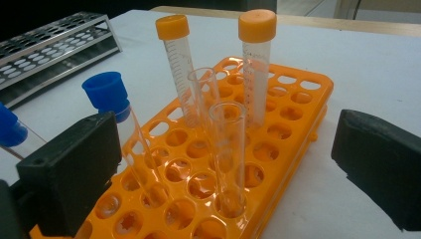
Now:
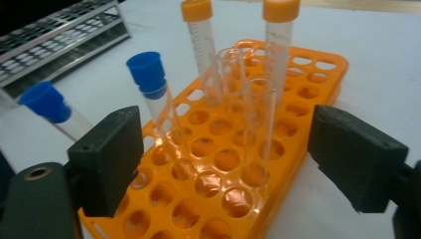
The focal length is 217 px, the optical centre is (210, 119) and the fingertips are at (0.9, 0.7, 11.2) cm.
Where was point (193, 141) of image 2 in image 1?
[168, 164]
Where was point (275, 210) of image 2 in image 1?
out of view
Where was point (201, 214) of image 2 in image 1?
out of view
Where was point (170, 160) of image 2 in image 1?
[140, 186]
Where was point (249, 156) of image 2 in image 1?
[224, 183]
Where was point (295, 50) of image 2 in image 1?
[280, 69]
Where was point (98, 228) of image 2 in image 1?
out of view
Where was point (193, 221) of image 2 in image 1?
out of view
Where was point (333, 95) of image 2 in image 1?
[317, 116]
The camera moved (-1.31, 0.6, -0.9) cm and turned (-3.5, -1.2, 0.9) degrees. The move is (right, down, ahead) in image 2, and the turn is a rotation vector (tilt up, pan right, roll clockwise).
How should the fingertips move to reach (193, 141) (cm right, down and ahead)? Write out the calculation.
Same point in image 1: (168, 164)
Lens distortion: small
Corrected for the turn = (168, 164) rotated by (3.5, 1.2, -0.9) degrees = (174, 151)
Disparity in x = 174 - 193 = -19 px
Pixels from centre = 174 - 210 = -36 px
Depth = (focal length × move right - pixels from centre × move ahead) / disparity = (217 × (-1.31) - (-36) × (-0.9)) / (-19) = (-284.27 - 32.4) / (-19) = -316.67 / (-19) = 16.7 cm
Right of the camera = (x - centre x) × depth / focal length = (193 - 210) × 16.7 / 217 = -1.3 cm
Down from the camera = (y - centre y) × depth / focal length = (141 - 119) × 16.7 / 217 = 1.7 cm
From the fingertips = (right, down, depth) - fingertips = (-1.3, 1.7, 16.7) - (0.9, 0.7, 11.2) = (-2.2, 1.0, 5.5) cm
Between the fingers? no
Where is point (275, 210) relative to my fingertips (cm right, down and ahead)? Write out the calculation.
Same point in image 1: out of view, so can't triangulate
Estimated depth ≈ 14.5 cm
Right of the camera = (x - centre x) × depth / focal length = (275 - 210) × 14.5 / 217 = 4.3 cm
Down from the camera = (y - centre y) × depth / focal length = (210 - 119) × 14.5 / 217 = 6.1 cm
From the fingertips = (right, down, depth) - fingertips = (4.3, 6.1, 14.5) - (0.9, 0.7, 11.2) = (3.4, 5.4, 3.3) cm
Between the fingers? no
